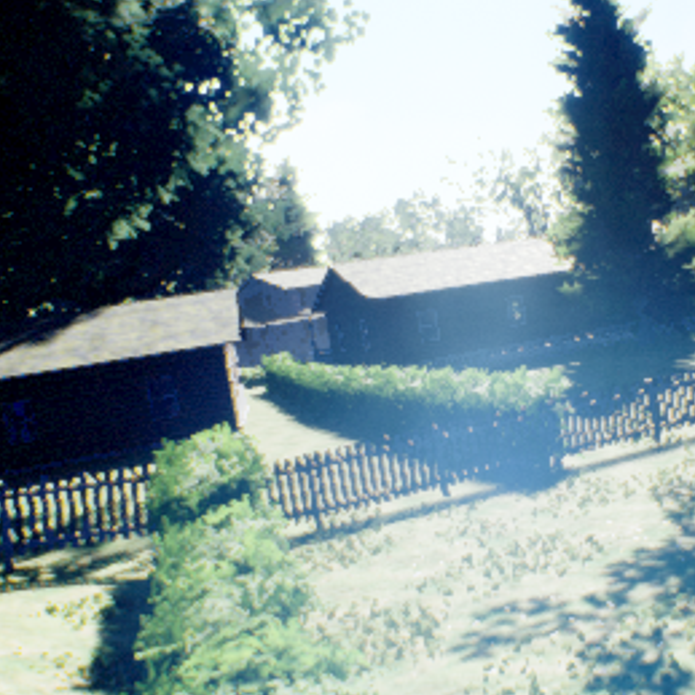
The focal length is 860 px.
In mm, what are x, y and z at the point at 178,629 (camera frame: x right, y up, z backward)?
(-1126, -1978, -6279)

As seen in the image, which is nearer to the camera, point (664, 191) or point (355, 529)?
point (355, 529)

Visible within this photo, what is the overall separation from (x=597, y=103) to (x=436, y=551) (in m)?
33.0

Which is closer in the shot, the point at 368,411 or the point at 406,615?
the point at 406,615

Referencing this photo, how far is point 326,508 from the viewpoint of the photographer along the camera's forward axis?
16082 mm

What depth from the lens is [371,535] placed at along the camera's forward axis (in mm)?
14779

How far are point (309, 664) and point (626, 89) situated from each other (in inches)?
1582

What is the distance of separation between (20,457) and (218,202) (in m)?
24.2

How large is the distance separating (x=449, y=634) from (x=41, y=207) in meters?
22.1

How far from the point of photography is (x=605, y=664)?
8.01 meters

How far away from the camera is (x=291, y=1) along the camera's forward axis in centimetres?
2765

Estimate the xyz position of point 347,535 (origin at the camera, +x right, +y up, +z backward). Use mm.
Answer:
(102, -3162, -14596)

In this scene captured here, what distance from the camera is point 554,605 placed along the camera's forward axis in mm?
9815

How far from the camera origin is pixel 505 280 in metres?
43.1

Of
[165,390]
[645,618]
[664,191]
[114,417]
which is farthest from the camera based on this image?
[165,390]

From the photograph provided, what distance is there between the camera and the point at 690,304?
130ft

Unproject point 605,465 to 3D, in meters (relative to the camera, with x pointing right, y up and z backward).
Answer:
(5.23, -2.38, -16.61)

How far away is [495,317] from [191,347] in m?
17.4

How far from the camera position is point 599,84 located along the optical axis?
40228 millimetres

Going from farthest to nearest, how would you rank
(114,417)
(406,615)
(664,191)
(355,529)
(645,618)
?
(664,191) > (114,417) > (355,529) > (406,615) > (645,618)

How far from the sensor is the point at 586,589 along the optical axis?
10100 millimetres

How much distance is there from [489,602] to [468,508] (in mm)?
4668

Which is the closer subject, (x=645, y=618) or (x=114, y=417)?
(x=645, y=618)
